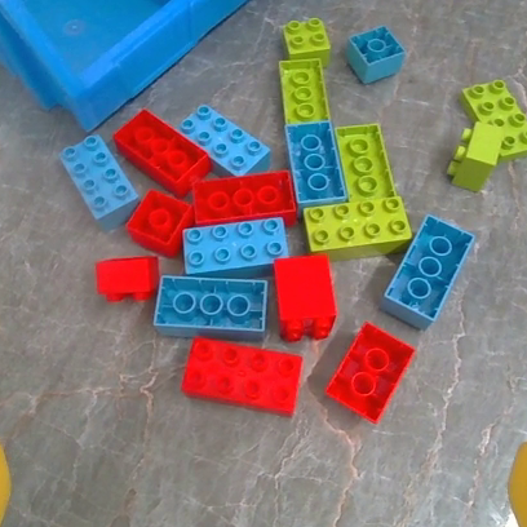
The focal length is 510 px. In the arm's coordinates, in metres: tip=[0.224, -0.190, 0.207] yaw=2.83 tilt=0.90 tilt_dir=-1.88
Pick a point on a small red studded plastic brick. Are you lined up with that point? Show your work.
Small red studded plastic brick: pixel (233, 373)
Going straight down, the gripper lands at: (264, 500)
Gap right in the picture: about -0.017 m
Gap up in the picture: about 0.065 m
Picture right, in the arm's axes = (cos(yaw), sin(yaw)) = (cos(2.83), sin(2.83)) = (-0.952, 0.307)
Picture up, in the arm's axes = (-sin(yaw), cos(yaw)) = (-0.307, -0.952)
Move = gap right * picture right + gap up * picture up = -0.017 * (-0.952, 0.307) + 0.065 * (-0.307, -0.952) = (-0.004, -0.067) m
New position = tip + move = (0.224, -0.190) + (-0.004, -0.067) = (0.220, -0.257) m
Length of the move = sqrt((-0.004)^2 + (-0.067)^2) = 0.067 m
Lined up (within 0.02 m)? 0.067 >= 0.02, so no
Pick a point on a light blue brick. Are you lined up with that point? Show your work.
Light blue brick: pixel (416, 293)
Going straight down, the gripper lands at: (264, 500)
Gap right in the picture: about 0.093 m
Gap up in the picture: about 0.114 m
Picture right, in the arm's axes = (cos(yaw), sin(yaw)) = (cos(2.83), sin(2.83)) = (-0.952, 0.307)
Picture up, in the arm's axes = (-sin(yaw), cos(yaw)) = (-0.307, -0.952)
Move = gap right * picture right + gap up * picture up = 0.093 * (-0.952, 0.307) + 0.114 * (-0.307, -0.952) = (-0.124, -0.080) m
New position = tip + move = (0.224, -0.190) + (-0.124, -0.080) = (0.100, -0.270) m
Length of the move = sqrt((-0.124)^2 + (-0.080)^2) = 0.148 m
Lined up (within 0.02 m)? 0.148 >= 0.02, so no
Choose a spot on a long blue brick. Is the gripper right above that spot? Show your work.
Long blue brick: pixel (195, 306)
Going straight down, the gripper lands at: (264, 500)
Gap right in the picture: about -0.039 m
Gap up in the picture: about 0.104 m
Picture right, in the arm's axes = (cos(yaw), sin(yaw)) = (cos(2.83), sin(2.83)) = (-0.952, 0.307)
Picture up, in the arm's axes = (-sin(yaw), cos(yaw)) = (-0.307, -0.952)
Move = gap right * picture right + gap up * picture up = -0.039 * (-0.952, 0.307) + 0.104 * (-0.307, -0.952) = (0.005, -0.111) m
New position = tip + move = (0.224, -0.190) + (0.005, -0.111) = (0.229, -0.301) m
Length of the move = sqrt(0.005^2 + (-0.111)^2) = 0.111 m
Lined up (within 0.02 m)? 0.111 >= 0.02, so no
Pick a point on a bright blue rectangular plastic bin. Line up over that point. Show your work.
Bright blue rectangular plastic bin: pixel (89, 34)
Going straight down, the gripper lands at: (264, 500)
Gap right in the picture: about -0.141 m
Gap up in the picture: about 0.357 m
Picture right, in the arm's axes = (cos(yaw), sin(yaw)) = (cos(2.83), sin(2.83)) = (-0.952, 0.307)
Picture up, in the arm's axes = (-sin(yaw), cos(yaw)) = (-0.307, -0.952)
Move = gap right * picture right + gap up * picture up = -0.141 * (-0.952, 0.307) + 0.357 * (-0.307, -0.952) = (0.025, -0.383) m
New position = tip + move = (0.224, -0.190) + (0.025, -0.383) = (0.249, -0.573) m
Length of the move = sqrt(0.025^2 + (-0.383)^2) = 0.384 m
Lined up before moving (within 0.02 m)? 0.384 >= 0.02, so no
